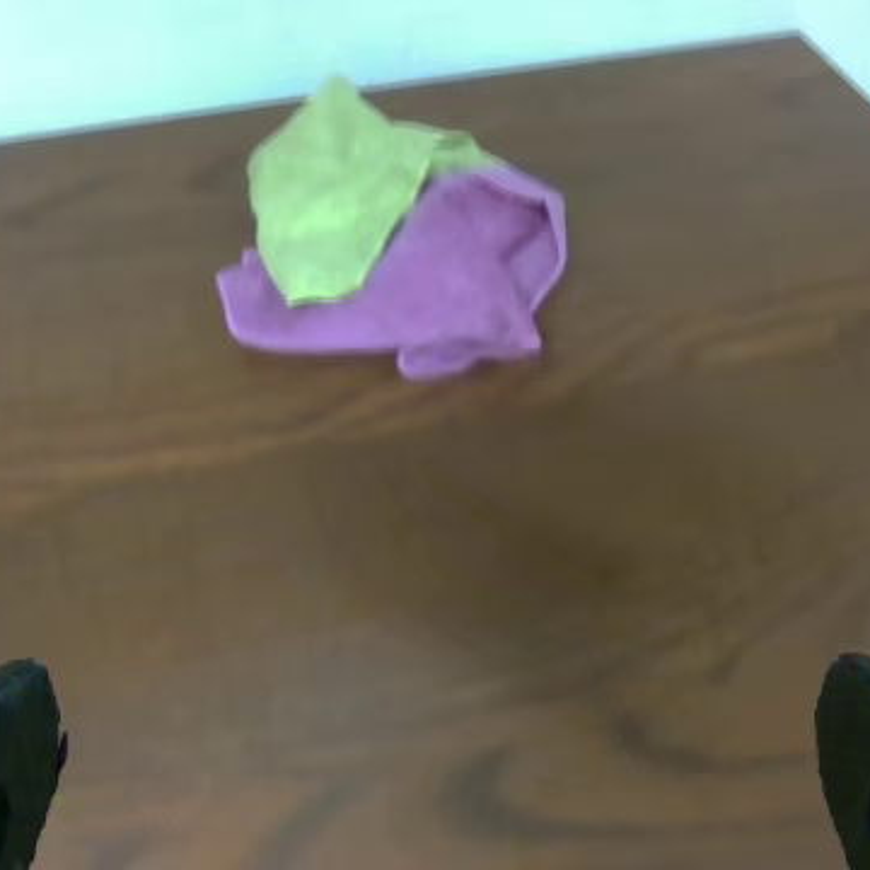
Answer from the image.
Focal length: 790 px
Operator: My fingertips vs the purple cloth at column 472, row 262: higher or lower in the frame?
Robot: Lower
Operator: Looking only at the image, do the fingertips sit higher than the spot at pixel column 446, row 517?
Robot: No
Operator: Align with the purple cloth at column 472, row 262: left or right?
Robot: Right
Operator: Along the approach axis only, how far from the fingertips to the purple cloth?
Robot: ~14.9 inches
